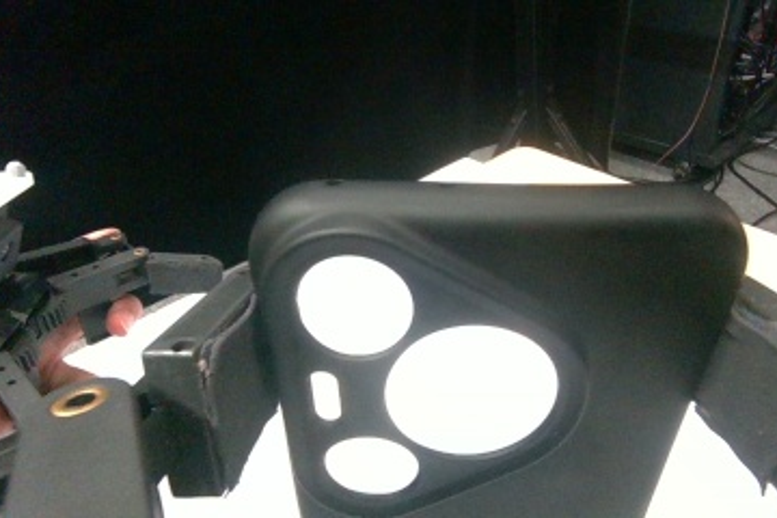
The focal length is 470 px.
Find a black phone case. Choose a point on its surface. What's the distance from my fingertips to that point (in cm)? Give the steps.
Where the fingertips would meet: pixel (470, 285), depth ~ 11.2 cm
Black phone case: pixel (495, 357), depth ~ 7.6 cm
Ahead = object depth - fingertip depth = 7.6 - 11.2 = -3.6 cm
Right of the fingertips ~ 0.1 cm
Down from the fingertips ~ 1.0 cm
Straight-line distance = sqrt(ahead**2 + right**2 + down**2) = sqrt((-3.6)**2 + 0.1**2 + 1.0**2) = 3.7 cm
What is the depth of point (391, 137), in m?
1.358
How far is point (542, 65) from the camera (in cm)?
140.8
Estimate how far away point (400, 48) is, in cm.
125.6
